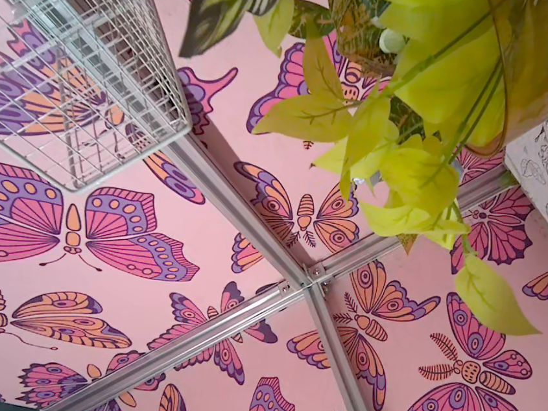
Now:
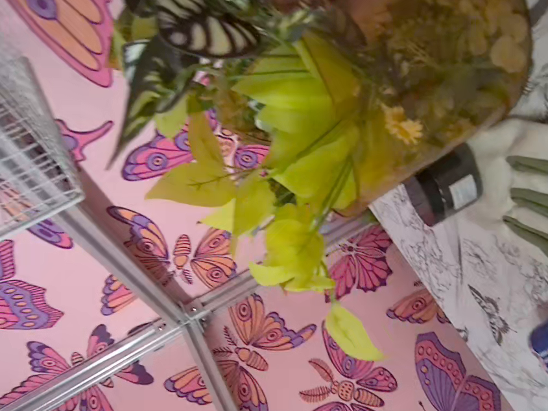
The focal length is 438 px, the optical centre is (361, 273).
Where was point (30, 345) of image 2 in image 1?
[173, 296]
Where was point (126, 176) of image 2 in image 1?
[250, 129]
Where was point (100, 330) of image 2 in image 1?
[231, 287]
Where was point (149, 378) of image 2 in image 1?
[273, 338]
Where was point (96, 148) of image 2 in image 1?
[222, 98]
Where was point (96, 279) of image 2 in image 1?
[226, 237]
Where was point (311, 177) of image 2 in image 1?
[445, 94]
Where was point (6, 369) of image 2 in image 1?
[154, 316]
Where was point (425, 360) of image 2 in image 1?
out of view
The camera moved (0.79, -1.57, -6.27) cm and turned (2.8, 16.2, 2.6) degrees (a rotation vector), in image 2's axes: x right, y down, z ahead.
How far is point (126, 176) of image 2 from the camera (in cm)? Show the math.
Same point in image 1: (250, 129)
Lens distortion: small, but non-square pixels can throw off triangulation
Depth by eye ≈ 53.3 cm
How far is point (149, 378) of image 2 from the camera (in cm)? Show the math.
Same point in image 1: (273, 338)
Lens distortion: small, but non-square pixels can throw off triangulation
Depth by eye ≈ 78.7 cm
